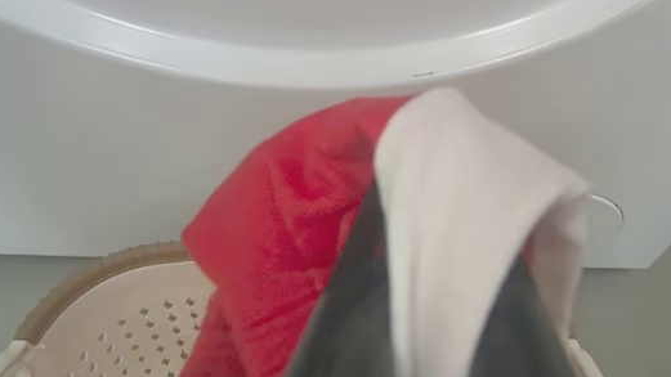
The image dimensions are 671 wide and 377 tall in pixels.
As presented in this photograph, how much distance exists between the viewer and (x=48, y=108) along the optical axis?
362 mm

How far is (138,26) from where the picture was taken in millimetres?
328

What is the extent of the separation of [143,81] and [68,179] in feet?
0.376

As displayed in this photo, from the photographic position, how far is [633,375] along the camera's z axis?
49.1 cm

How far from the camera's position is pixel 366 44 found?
0.331m

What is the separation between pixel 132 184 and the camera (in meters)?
0.422

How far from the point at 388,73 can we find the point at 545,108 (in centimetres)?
9.3

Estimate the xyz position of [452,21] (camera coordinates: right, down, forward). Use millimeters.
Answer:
(61, -87, 316)

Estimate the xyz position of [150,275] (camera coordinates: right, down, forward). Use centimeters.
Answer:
(-10.4, 5.0, 38.8)

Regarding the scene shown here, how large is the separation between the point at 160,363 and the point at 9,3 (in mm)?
258

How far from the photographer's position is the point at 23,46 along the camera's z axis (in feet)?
1.062

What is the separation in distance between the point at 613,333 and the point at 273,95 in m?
0.358

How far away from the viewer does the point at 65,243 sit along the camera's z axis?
0.494 metres

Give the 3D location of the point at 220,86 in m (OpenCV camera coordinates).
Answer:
(-0.059, -0.054, 0.340)

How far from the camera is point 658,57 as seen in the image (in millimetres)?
304

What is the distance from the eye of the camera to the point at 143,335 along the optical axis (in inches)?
16.84
